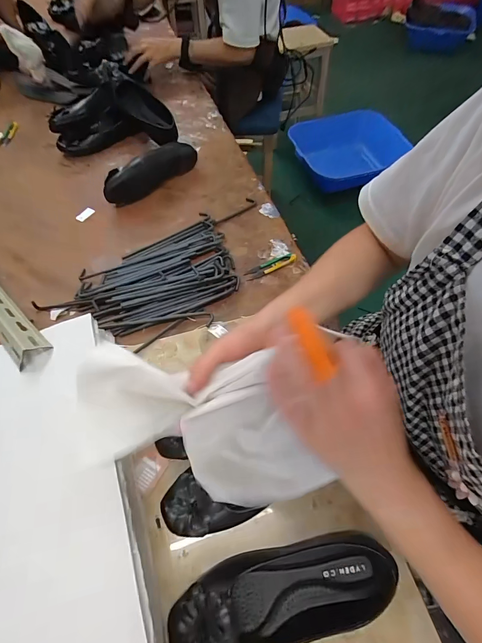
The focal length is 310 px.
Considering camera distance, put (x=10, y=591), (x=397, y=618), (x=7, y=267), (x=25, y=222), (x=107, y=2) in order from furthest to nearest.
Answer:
1. (x=107, y=2)
2. (x=25, y=222)
3. (x=7, y=267)
4. (x=397, y=618)
5. (x=10, y=591)

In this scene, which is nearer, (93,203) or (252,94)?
(93,203)

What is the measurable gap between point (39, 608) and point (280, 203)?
1704mm

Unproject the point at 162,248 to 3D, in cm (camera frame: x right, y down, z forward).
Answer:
(-15.5, -14.3, 61.5)

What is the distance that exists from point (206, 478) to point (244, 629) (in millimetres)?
179

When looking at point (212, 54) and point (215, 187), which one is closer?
point (215, 187)

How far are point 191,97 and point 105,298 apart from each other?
0.734m

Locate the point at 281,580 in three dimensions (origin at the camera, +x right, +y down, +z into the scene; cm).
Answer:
(4.5, 28.8, 34.8)

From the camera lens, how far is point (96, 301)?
1.808 feet

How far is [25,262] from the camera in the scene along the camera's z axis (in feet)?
2.068

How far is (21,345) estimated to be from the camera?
1.318 feet

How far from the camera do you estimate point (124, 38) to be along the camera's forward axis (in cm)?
105.5

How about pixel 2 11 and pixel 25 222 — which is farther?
pixel 2 11

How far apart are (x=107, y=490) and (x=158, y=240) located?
458 millimetres

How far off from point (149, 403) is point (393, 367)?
0.830ft

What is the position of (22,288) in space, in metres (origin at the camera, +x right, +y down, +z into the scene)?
(-0.414, -0.064, 0.594)

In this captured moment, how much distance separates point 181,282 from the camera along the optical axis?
0.549m

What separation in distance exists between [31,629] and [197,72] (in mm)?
1265

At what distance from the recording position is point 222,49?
885 millimetres

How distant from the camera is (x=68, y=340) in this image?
43.7 centimetres

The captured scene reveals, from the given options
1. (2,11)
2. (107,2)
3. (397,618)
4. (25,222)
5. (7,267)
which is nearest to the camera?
(397,618)

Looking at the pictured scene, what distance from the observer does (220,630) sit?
11.70 inches

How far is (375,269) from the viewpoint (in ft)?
1.301
